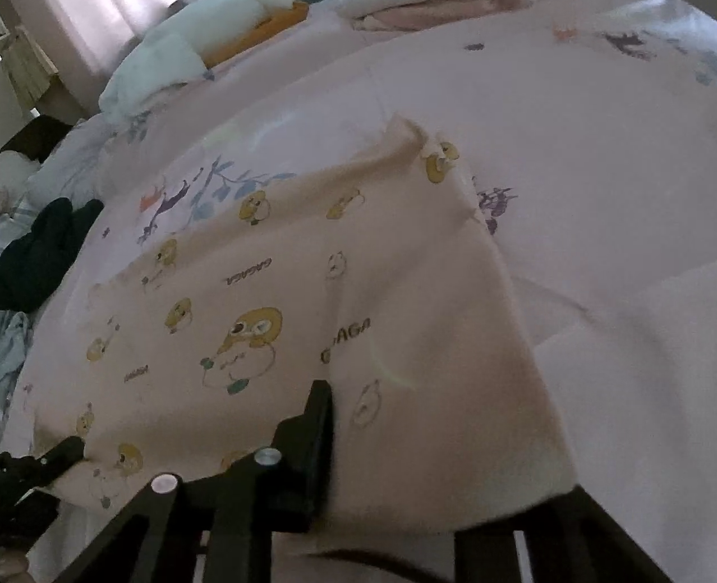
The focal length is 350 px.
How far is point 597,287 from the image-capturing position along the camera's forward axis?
108 millimetres

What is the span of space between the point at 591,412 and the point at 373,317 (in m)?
0.08

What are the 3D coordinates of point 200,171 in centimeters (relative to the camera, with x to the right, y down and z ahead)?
(-19.0, -14.5, 36.7)

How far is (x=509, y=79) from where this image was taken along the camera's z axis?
22.4 cm

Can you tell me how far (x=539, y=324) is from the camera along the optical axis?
11.1 centimetres

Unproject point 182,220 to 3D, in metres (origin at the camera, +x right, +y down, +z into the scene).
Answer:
(-0.172, -0.070, 0.301)

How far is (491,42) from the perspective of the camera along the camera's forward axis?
0.940ft

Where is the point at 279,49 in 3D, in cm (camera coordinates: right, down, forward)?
(-13.2, -39.9, 45.3)

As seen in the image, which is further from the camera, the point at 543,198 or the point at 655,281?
the point at 543,198

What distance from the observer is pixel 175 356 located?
165 mm

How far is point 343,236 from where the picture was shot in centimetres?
16.0

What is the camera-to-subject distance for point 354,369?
0.11m

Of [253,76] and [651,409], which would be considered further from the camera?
[253,76]

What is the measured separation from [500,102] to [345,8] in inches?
14.14

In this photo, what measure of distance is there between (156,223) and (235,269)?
9.14 inches

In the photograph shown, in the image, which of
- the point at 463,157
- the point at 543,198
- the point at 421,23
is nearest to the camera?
the point at 543,198

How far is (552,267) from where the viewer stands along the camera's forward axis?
0.398ft

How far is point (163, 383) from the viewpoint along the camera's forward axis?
157 mm

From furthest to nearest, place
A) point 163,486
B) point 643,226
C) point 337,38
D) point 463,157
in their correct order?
point 337,38 → point 463,157 → point 643,226 → point 163,486

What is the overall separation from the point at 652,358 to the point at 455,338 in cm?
7.3

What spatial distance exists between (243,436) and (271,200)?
0.451 feet

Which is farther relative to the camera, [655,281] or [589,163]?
[589,163]
